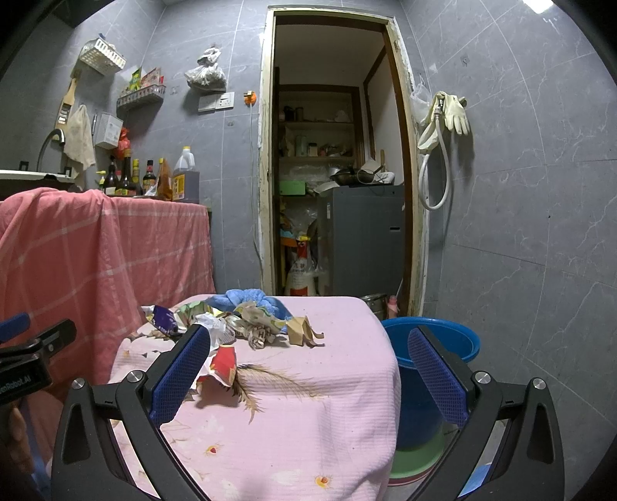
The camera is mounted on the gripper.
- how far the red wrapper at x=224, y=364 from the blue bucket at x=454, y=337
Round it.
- approx 54 cm
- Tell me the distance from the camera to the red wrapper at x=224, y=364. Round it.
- Roughly 25 cm.
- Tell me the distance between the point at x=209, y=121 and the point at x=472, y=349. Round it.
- I'd say 123 cm.
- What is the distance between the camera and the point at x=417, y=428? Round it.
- It's 39 cm away.
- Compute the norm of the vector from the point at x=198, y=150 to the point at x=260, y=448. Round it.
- Just about 107 cm.
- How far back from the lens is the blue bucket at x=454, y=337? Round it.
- Maybe 49 cm.
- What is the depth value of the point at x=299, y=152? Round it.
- It's about 215 cm away.
